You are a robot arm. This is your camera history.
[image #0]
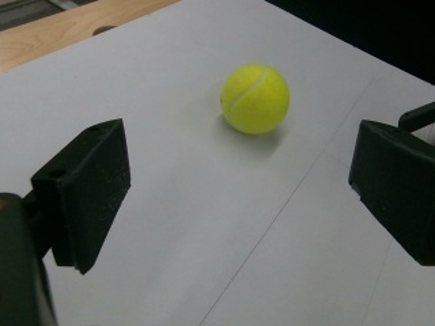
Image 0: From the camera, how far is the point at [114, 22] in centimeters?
43.4
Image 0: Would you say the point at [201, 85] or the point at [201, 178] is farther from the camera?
point at [201, 85]
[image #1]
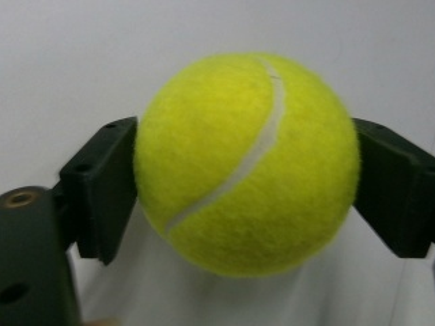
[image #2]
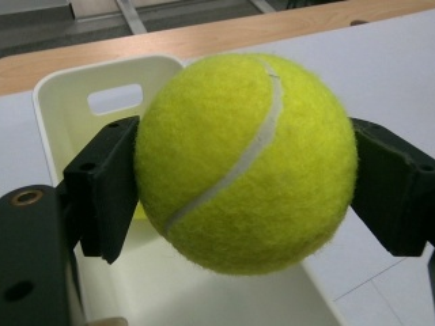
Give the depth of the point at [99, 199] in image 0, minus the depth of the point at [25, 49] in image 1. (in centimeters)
-5.0
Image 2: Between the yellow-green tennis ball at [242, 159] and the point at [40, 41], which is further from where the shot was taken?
point at [40, 41]
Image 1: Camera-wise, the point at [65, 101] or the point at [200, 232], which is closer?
point at [200, 232]
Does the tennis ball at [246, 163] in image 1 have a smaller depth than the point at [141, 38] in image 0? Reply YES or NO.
YES.
